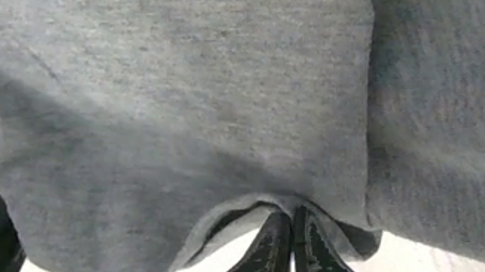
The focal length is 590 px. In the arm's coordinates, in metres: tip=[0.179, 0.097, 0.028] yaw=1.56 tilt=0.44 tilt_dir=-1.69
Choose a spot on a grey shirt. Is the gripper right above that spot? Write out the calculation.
Grey shirt: at (463, 18)
Where the gripper would land: (310, 195)
Gap right in the picture ≈ 0.027 m
Gap up in the picture ≈ 0.061 m
Picture right, in the arm's axes = (cos(yaw), sin(yaw)) = (cos(1.56), sin(1.56)) = (0.011, 1.000)
Picture up, in the arm's axes = (-sin(yaw), cos(yaw)) = (-1.000, 0.011)
Move = gap right · picture right + gap up · picture up = 0.027 · (0.011, 1.000) + 0.061 · (-1.000, 0.011) = (-0.061, 0.028) m
New position = tip + move = (0.179, 0.097) + (-0.061, 0.028) = (0.118, 0.125) m
Length of the move = √((-0.061)² + 0.028²) = 0.067 m
Lined up (within 0.02 m)? 0.067 ≥ 0.02, so no
